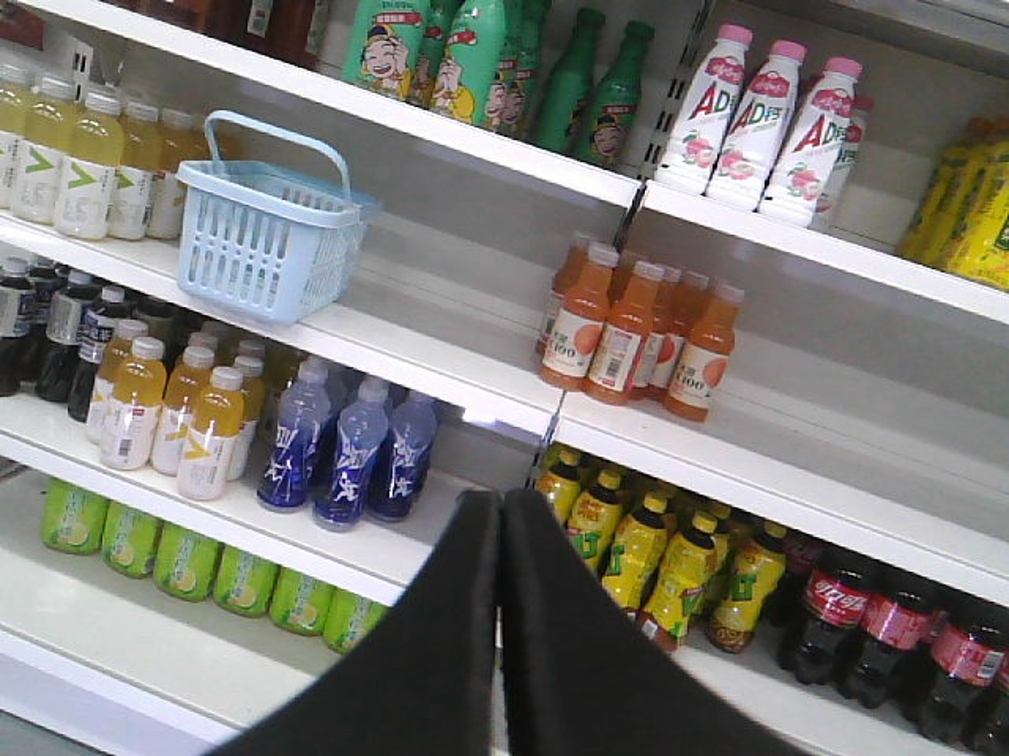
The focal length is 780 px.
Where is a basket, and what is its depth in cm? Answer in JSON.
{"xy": [271, 232], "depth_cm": 89.7}
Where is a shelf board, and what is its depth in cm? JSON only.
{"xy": [836, 252], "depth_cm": 83.7}
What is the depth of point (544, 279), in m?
1.26
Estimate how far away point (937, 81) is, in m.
1.09
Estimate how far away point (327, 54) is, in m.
1.23
